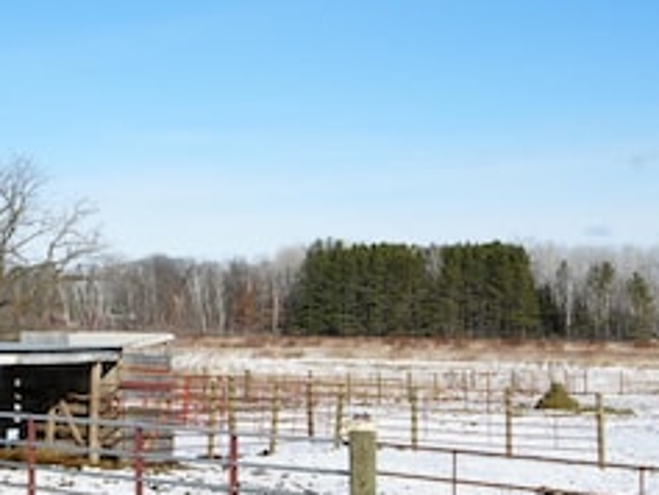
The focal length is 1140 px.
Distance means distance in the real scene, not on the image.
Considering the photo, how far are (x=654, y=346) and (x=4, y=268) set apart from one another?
1749 inches

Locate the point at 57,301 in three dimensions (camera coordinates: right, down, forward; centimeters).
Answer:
(-1259, 254, 5218)

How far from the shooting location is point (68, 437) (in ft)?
78.0

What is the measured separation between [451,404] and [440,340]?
39.3m

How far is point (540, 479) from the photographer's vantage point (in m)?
21.5

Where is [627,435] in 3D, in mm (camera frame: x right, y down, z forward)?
(7292, 4585, 30707)

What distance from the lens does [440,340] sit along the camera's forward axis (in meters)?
78.6

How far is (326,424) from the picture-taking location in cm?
3187

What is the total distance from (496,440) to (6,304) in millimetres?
23166

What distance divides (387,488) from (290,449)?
6.79 meters

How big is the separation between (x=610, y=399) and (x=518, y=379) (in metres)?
8.16

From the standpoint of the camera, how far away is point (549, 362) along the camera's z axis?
63714 millimetres

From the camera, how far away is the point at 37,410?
24.4m

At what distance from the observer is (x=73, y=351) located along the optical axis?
20727mm

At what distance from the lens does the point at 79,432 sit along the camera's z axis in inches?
895

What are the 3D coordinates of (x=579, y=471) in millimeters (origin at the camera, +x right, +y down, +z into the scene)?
(4591, 4128, 23019)

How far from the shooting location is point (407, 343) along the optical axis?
7716cm

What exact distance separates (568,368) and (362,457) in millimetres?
55746
